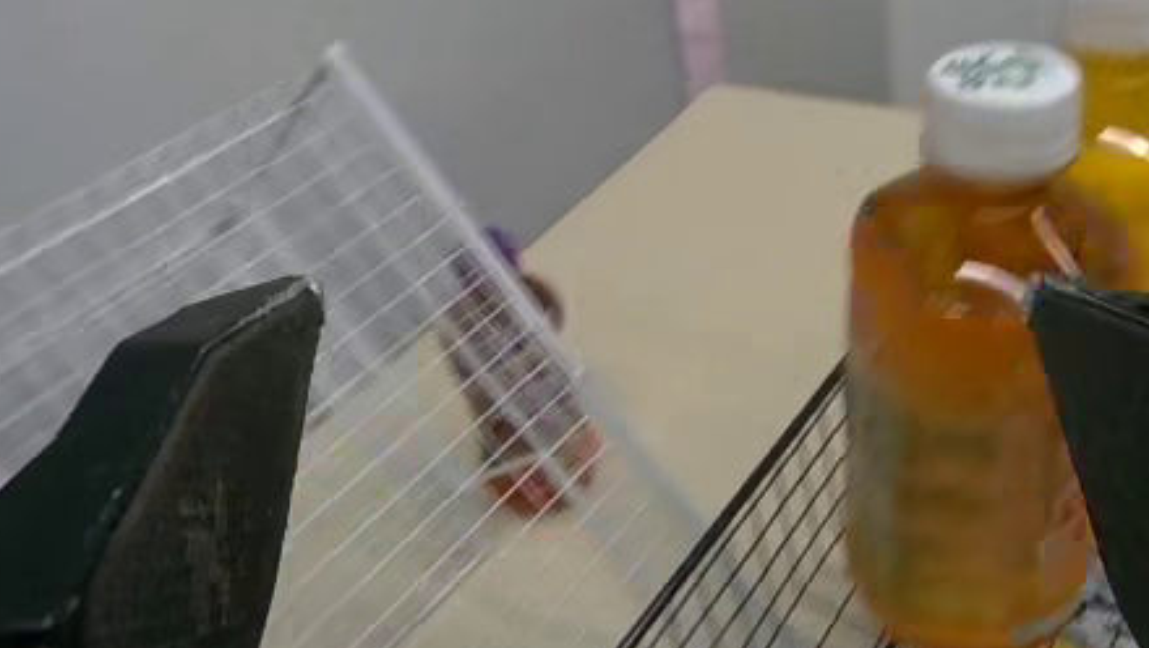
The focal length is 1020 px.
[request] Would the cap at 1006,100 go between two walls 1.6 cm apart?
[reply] No.
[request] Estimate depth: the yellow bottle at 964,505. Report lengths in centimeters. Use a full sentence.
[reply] The depth at the yellow bottle at 964,505 is 23.0 cm.
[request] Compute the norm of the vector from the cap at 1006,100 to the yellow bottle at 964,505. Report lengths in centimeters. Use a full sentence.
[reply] Measured in 3D, the distance from the cap at 1006,100 to the yellow bottle at 964,505 is 9.5 cm.
